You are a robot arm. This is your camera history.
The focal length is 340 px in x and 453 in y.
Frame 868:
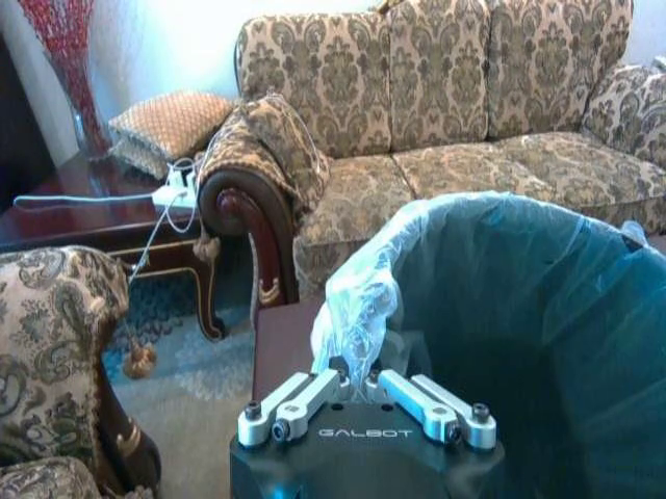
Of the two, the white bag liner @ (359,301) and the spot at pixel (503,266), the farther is the spot at pixel (503,266).
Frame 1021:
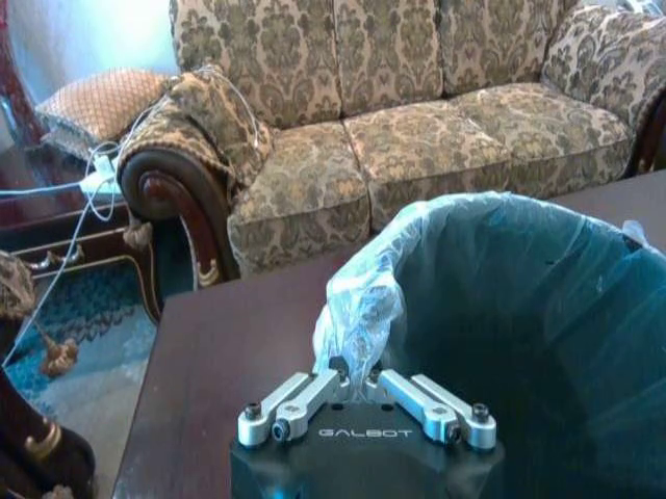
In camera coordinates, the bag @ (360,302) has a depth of 7.1 in.
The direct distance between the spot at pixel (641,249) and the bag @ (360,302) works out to 7.1 in.
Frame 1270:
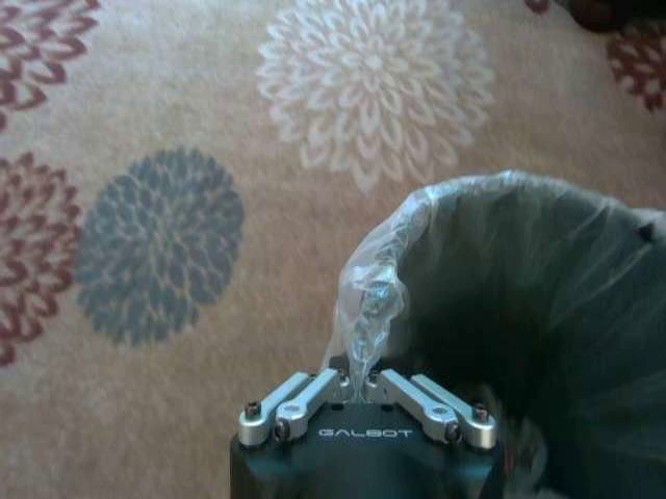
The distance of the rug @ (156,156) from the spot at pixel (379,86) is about 16.4 in.
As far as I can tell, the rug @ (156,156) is 23.4 in from the camera.
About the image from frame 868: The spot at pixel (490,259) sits 9.7 in from the camera.
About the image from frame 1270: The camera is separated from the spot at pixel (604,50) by 26.7 in.
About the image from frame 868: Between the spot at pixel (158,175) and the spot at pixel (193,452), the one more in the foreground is the spot at pixel (193,452).
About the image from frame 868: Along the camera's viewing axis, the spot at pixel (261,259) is 51.6 in out.
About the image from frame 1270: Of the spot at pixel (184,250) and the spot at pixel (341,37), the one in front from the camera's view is the spot at pixel (184,250).
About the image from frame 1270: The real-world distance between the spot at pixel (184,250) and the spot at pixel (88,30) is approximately 21.9 in.
